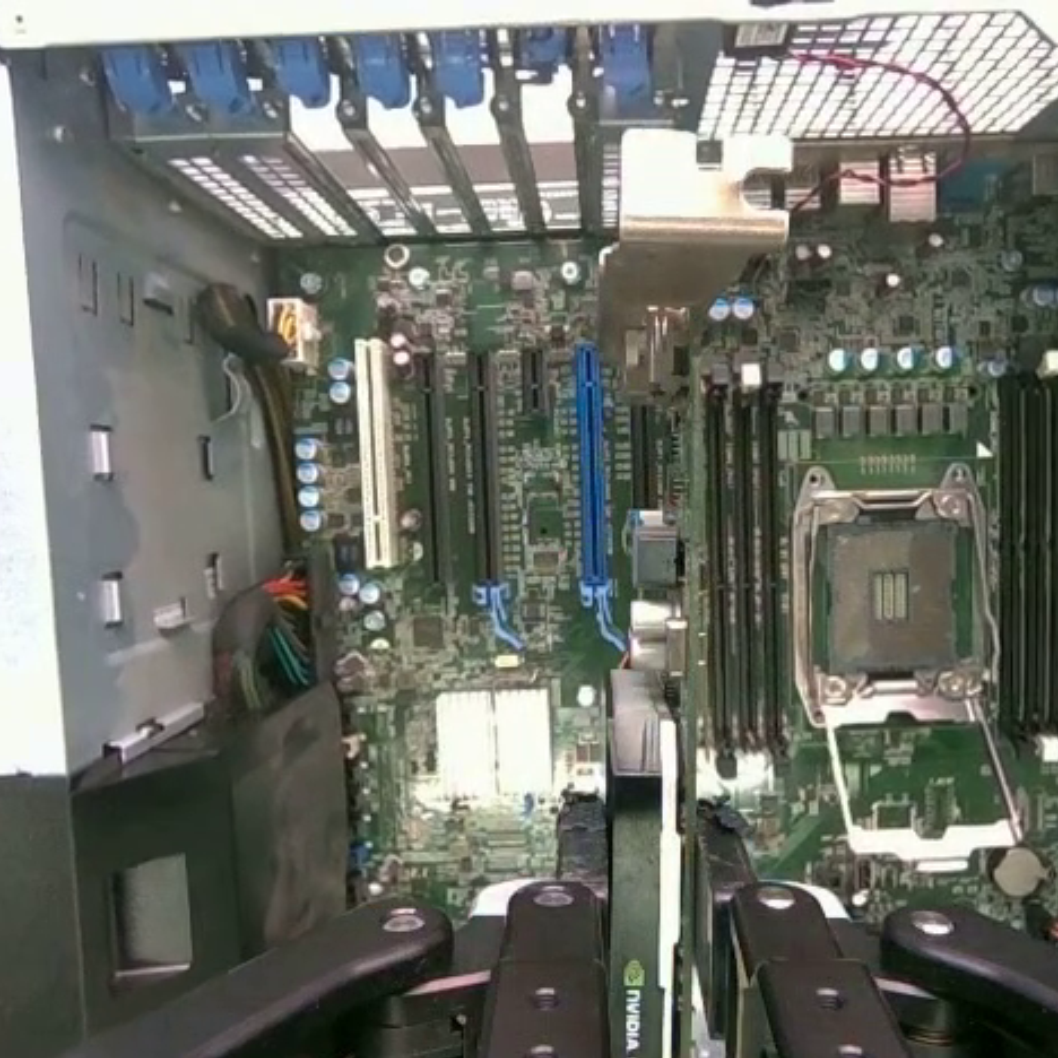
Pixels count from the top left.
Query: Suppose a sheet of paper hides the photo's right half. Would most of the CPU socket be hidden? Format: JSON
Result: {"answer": "yes"}
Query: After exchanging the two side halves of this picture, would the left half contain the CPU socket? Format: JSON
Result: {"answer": "yes"}
